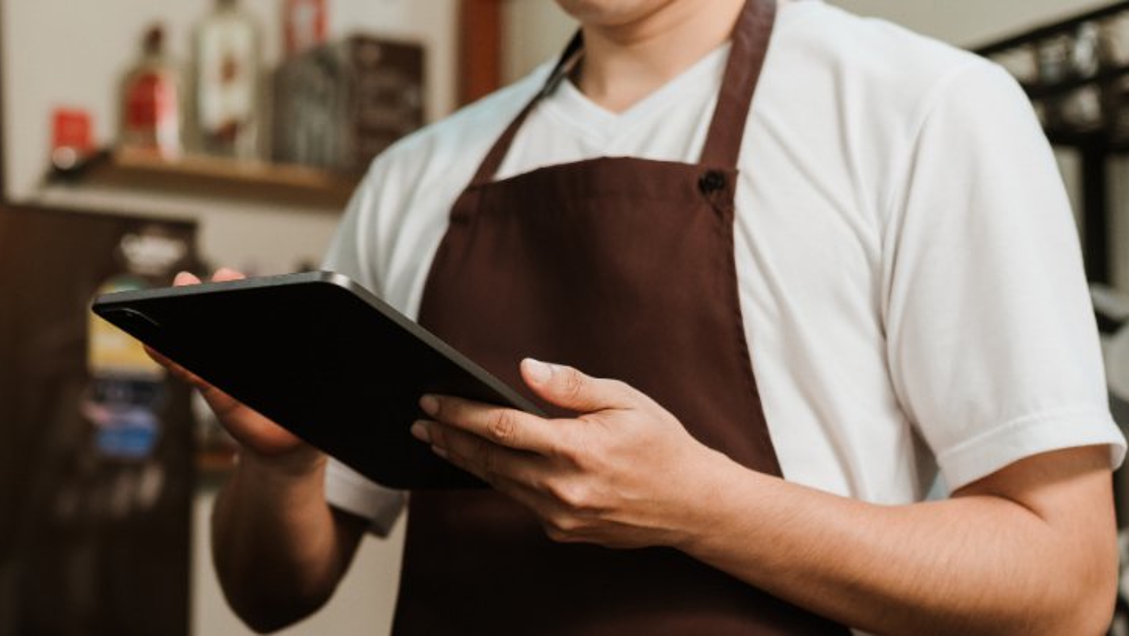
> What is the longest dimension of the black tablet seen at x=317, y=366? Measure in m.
0.22 m
